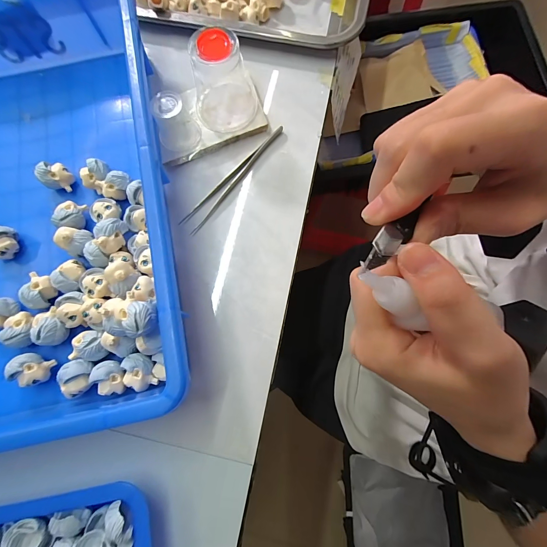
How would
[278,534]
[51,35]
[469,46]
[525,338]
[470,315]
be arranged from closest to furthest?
[470,315] → [525,338] → [51,35] → [469,46] → [278,534]

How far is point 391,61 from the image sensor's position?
0.53 meters

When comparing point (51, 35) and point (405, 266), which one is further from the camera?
point (51, 35)

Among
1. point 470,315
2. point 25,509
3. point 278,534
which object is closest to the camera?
point 470,315

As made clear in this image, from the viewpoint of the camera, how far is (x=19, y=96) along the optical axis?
0.29m

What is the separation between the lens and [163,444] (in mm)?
222

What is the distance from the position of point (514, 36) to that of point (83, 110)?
76.0cm

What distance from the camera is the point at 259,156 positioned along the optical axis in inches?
10.88

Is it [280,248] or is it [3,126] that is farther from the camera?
[3,126]

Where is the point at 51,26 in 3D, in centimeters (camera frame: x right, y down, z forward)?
(-21.2, -23.6, 27.3)

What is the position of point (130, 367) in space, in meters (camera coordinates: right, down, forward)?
(-0.105, 0.069, 0.209)

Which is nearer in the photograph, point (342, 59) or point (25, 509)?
point (25, 509)

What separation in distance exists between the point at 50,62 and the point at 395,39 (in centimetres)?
55.9

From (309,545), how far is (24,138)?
1169mm

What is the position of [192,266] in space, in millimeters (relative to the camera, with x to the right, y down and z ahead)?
(-72, -6, 255)

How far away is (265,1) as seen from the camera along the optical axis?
0.31 m

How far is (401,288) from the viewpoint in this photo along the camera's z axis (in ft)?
0.41

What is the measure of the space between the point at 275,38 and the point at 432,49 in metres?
0.43

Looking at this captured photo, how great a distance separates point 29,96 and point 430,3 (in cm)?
239.3

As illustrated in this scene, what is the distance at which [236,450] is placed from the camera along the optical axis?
0.22m

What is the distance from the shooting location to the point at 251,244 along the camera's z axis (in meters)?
0.26

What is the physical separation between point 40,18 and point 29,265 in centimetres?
22.9

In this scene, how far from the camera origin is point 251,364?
0.24 meters
